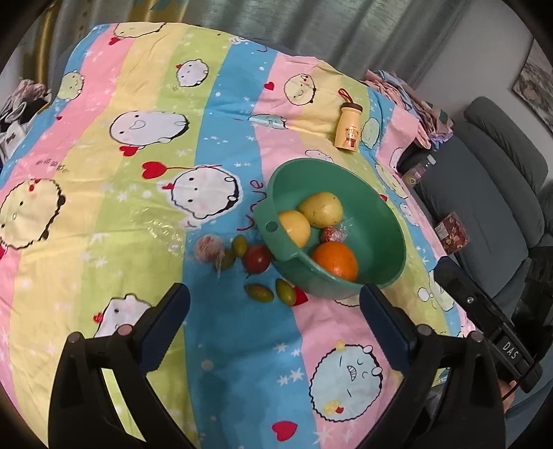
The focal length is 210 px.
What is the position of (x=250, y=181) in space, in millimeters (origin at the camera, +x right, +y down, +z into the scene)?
(-44, -71, 335)

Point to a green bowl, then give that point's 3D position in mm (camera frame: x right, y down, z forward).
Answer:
(393, 223), at (178, -3, 290)

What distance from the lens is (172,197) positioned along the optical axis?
10.16 inches

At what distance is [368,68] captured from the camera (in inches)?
33.79

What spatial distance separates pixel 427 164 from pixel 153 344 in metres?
0.889

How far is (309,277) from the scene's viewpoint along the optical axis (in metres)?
0.208

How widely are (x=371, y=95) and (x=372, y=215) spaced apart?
0.510m

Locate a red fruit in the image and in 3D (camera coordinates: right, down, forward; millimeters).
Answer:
(256,259), at (-22, 37, 228)

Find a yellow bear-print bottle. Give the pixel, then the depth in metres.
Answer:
(348,125), 0.509 metres

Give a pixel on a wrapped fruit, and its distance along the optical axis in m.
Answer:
(207, 247), 0.209 m

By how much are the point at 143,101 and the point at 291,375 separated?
581mm

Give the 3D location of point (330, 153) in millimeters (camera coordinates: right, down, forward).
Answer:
(134, -182, 504)

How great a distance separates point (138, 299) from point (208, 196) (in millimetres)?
166

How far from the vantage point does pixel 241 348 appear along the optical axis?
0.181 meters

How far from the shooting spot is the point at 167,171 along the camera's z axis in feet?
0.920

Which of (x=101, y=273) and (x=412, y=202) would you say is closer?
(x=101, y=273)

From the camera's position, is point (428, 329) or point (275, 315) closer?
point (428, 329)

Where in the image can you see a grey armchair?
[500, 193]

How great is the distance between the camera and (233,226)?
0.269 m

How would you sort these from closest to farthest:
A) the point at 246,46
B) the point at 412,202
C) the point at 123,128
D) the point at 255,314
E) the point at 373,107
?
the point at 255,314
the point at 123,128
the point at 246,46
the point at 373,107
the point at 412,202

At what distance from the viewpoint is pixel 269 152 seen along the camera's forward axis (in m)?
0.391

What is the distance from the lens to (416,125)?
23.29 inches
